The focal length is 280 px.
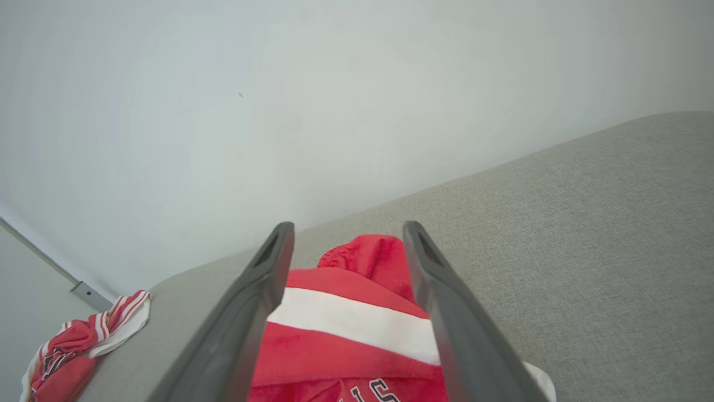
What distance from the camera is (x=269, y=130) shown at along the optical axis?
21.03 inches

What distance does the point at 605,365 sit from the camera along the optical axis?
5.94 inches

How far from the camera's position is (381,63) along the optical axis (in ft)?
1.477

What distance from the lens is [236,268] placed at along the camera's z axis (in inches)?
17.75

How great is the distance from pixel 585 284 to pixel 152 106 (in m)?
0.718

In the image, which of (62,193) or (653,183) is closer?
(653,183)

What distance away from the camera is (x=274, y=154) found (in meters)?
0.558

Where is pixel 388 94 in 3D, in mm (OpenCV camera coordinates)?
(59, -183, 474)

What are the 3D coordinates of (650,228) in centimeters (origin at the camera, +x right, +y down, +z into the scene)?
(23.5, 2.2, 20.4)

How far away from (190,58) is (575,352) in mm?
640

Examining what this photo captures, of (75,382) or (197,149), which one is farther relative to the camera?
(197,149)

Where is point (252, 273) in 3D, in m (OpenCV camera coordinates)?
(-0.030, 0.022, 0.080)

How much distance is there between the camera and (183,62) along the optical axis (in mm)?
484

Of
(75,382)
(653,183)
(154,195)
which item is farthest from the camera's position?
(154,195)

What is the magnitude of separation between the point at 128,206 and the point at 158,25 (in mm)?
464

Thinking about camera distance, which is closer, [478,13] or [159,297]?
[478,13]

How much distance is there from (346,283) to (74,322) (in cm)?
53.0

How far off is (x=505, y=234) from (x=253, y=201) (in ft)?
1.729

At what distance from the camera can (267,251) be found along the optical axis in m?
0.089

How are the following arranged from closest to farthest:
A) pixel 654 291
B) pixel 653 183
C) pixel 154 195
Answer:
pixel 654 291
pixel 653 183
pixel 154 195

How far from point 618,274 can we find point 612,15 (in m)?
0.419

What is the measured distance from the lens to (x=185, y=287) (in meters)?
0.484

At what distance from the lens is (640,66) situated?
15.75 inches
